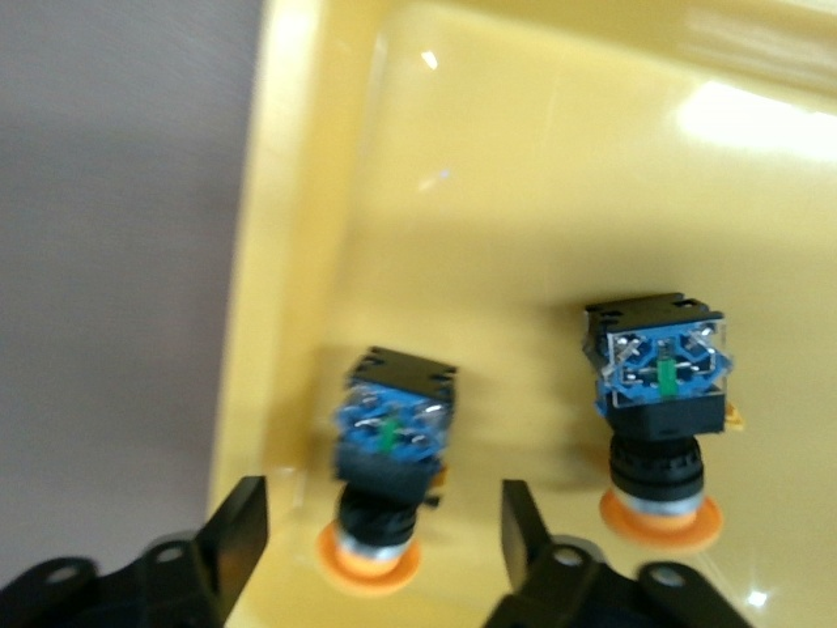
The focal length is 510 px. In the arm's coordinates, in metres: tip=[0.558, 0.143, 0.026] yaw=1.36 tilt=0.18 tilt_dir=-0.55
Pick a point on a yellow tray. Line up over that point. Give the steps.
Yellow tray: at (472, 170)
Going straight down, the gripper lands at: (388, 500)
Gap right in the image: about 0.027 m
Gap up in the image: about 0.103 m
Image right, in the arm's axes = (cos(yaw), sin(yaw)) = (cos(1.36), sin(1.36)) = (0.209, 0.978)
Image up, in the arm's axes = (-sin(yaw), cos(yaw)) = (-0.978, 0.209)
Move = gap right * image right + gap up * image up = 0.027 * (0.209, 0.978) + 0.103 * (-0.978, 0.209) = (-0.095, 0.048) m
Goal = tip + move = (0.558, 0.143) + (-0.095, 0.048) = (0.463, 0.191) m
Distance to move = sqrt((-0.095)^2 + 0.048^2) = 0.106 m
Lined up already (within 0.02 m)? 0.106 >= 0.02, so no
